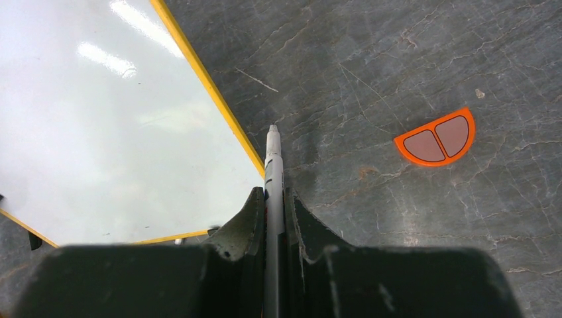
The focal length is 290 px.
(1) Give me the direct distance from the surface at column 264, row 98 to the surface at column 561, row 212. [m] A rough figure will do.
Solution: 0.30 m
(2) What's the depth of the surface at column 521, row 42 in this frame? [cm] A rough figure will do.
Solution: 25 cm
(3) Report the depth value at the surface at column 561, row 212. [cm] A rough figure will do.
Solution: 23 cm
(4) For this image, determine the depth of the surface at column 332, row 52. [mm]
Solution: 313 mm
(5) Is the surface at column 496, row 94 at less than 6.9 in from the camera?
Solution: nope
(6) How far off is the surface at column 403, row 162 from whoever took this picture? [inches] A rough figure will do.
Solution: 11 in
